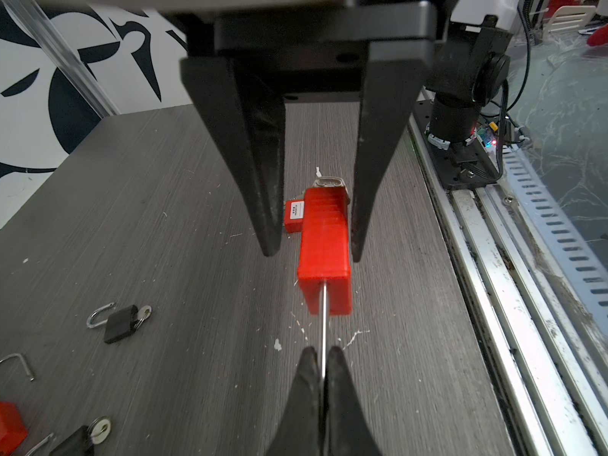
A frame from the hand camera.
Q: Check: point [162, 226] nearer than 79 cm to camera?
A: Yes
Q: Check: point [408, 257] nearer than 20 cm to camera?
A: No
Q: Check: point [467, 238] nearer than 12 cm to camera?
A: No
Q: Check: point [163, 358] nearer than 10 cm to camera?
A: No
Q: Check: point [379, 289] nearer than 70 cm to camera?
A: Yes
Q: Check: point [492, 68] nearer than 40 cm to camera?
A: Yes
